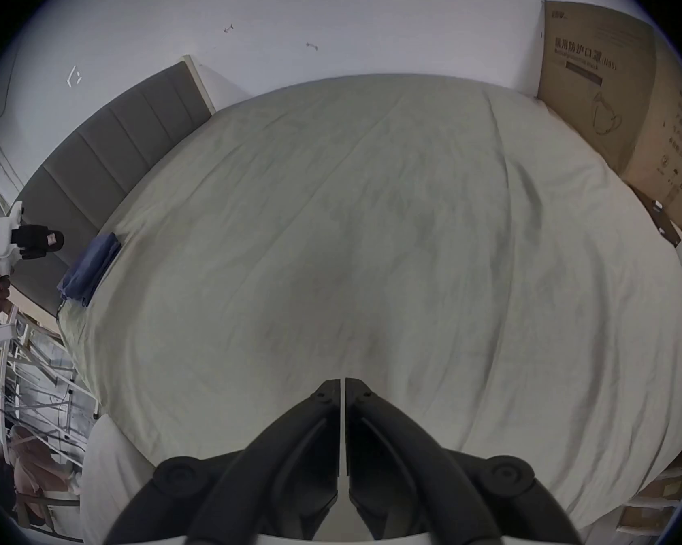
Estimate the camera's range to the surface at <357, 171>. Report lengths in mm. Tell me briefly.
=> About 276 mm from the camera.
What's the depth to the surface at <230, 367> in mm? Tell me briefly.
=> 168 mm from the camera.
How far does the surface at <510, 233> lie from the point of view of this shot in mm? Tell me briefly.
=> Around 188 mm.
